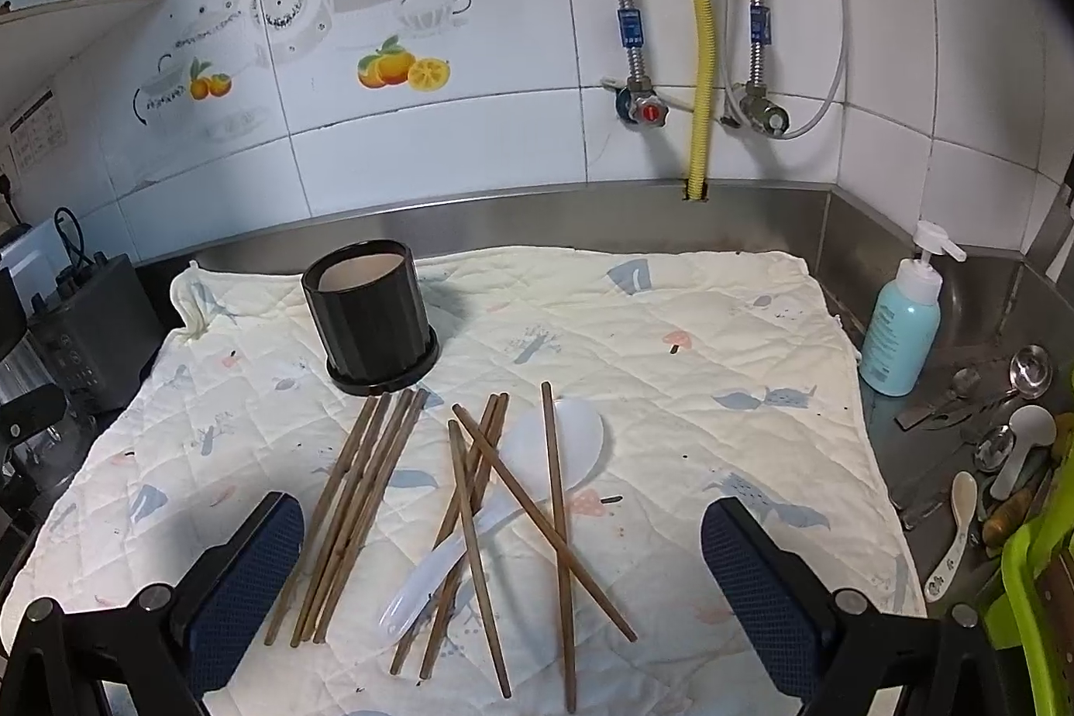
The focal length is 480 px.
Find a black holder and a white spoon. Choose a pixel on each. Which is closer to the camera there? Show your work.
Black holder: at (374, 317), depth ≈ 38.9 cm
White spoon: at (537, 456), depth ≈ 34.0 cm
Compare the depths: 34.0 < 38.9
Closer: white spoon
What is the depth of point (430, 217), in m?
0.510
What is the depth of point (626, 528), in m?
0.286
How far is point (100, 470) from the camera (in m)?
0.374
